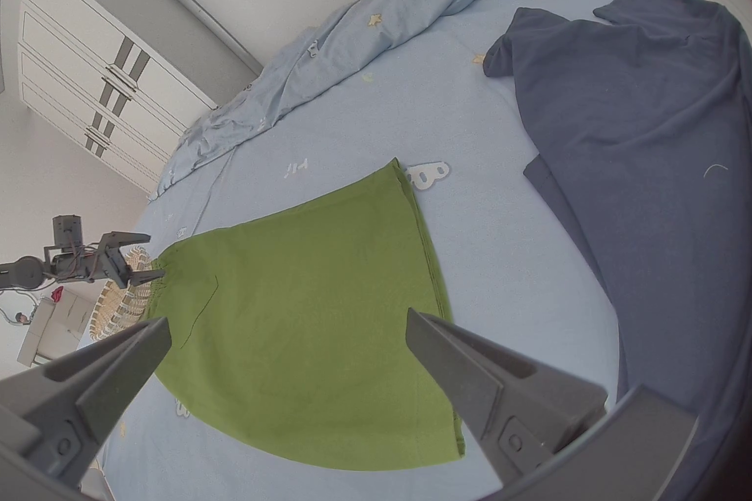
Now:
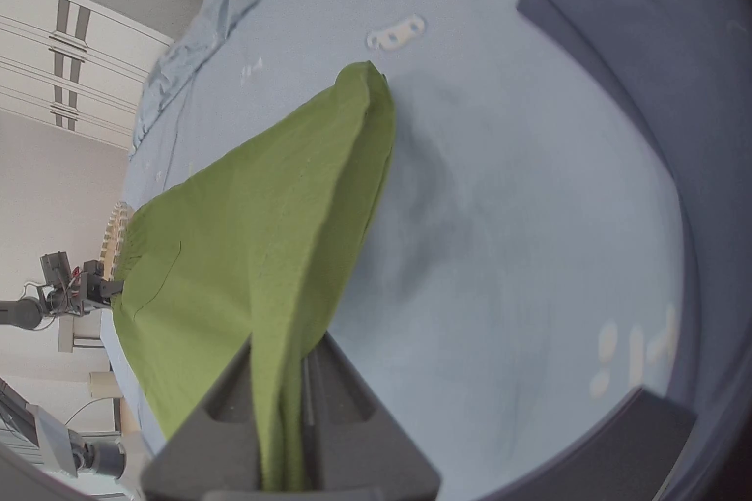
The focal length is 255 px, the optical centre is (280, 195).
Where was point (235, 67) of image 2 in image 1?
[279, 157]
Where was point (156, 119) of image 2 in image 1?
[187, 175]
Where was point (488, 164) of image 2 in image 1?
[479, 295]
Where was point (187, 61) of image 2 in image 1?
[231, 133]
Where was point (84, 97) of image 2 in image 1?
[120, 131]
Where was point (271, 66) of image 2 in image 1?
[315, 169]
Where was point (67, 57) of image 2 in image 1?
[116, 91]
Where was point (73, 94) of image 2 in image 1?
[111, 125]
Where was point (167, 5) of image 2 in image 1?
[219, 72]
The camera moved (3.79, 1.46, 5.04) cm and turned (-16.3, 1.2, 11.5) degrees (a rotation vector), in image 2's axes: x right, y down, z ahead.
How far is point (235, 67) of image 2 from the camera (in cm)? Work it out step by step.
In image 1: (279, 157)
Lens distortion: too large to triangulate
Estimated depth: about 42.0 cm
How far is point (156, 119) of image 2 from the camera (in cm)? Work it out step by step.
In image 1: (187, 175)
Lens distortion: too large to triangulate
Estimated depth: about 91.0 cm
